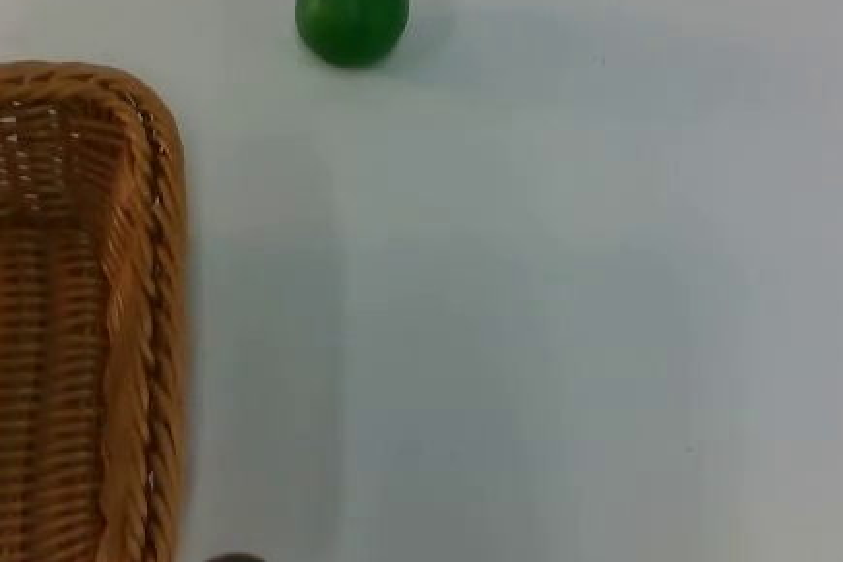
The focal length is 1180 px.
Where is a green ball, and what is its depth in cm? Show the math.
Pixel: (353, 6)
Edge pixels: (295, 7), (409, 7)
Span in the image = 409 - 295 = 114 px
Real span ≈ 4.2 cm
Depth = focal length × real span / span in the image = 1180 × 4.2 / 114 = 43.5 cm
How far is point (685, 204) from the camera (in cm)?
44.1
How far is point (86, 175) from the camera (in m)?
0.41
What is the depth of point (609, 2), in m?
0.48
